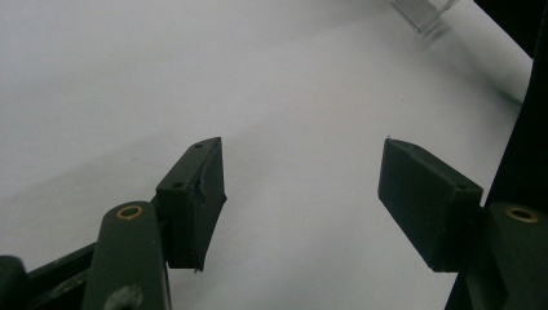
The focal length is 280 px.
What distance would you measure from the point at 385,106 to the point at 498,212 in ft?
0.64

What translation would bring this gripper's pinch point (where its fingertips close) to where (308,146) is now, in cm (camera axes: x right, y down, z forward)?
(1.3, -0.8, 8.1)

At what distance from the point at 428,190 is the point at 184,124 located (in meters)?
0.13

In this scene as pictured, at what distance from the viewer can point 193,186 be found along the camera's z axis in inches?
2.80

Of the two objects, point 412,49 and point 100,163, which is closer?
point 100,163

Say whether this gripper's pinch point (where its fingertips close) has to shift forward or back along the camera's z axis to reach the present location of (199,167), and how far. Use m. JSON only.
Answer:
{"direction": "back", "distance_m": 0.032}

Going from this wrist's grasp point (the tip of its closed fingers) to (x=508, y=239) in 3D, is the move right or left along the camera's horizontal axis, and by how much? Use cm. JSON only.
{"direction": "right", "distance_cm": 3.8}

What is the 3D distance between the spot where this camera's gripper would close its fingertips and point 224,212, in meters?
0.06

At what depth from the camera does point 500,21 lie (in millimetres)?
468

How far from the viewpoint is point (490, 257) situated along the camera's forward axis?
0.06m

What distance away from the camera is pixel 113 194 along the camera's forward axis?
13.2 cm

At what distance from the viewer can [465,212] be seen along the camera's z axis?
70 millimetres

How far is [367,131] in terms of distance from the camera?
0.22 m

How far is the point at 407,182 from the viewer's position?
0.291 feet

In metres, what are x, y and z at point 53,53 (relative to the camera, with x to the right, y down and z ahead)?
(-0.118, -0.054, 0.148)

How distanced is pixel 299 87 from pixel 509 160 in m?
0.25

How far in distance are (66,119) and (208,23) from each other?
0.380ft

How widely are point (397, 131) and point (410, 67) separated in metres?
0.10

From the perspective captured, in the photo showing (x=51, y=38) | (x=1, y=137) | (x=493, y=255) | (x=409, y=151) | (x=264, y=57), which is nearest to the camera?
(x=493, y=255)

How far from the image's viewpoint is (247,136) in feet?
0.58

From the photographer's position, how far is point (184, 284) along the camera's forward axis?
0.13 m

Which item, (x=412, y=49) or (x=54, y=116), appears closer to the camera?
(x=54, y=116)

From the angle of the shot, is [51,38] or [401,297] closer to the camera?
[51,38]

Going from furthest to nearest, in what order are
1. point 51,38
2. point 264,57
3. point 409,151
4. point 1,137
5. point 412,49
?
point 412,49 → point 264,57 → point 51,38 → point 1,137 → point 409,151

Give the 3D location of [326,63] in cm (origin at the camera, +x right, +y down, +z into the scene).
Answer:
(4.4, -7.8, 23.9)

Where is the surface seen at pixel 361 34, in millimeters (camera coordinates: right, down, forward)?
(87, -122, 281)

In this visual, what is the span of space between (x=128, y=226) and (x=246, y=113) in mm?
129
